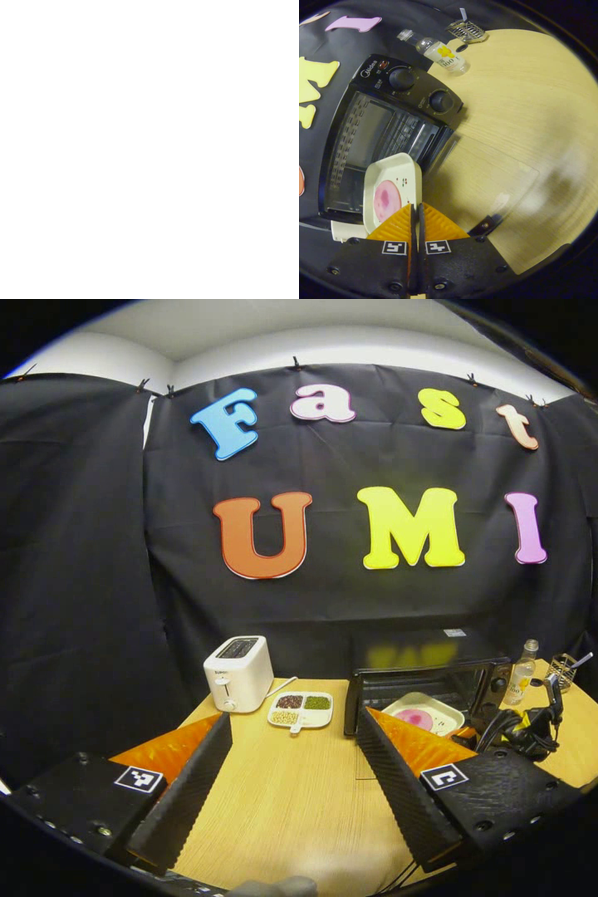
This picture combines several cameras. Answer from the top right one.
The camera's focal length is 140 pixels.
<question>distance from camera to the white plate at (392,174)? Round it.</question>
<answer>18 cm, roughly.</answer>
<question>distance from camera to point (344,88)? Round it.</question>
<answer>36 cm, roughly.</answer>
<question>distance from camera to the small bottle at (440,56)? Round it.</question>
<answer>23 cm, roughly.</answer>
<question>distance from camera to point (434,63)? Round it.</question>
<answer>43 cm, roughly.</answer>
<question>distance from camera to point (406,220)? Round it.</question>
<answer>10 cm, roughly.</answer>
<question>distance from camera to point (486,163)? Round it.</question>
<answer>20 cm, roughly.</answer>
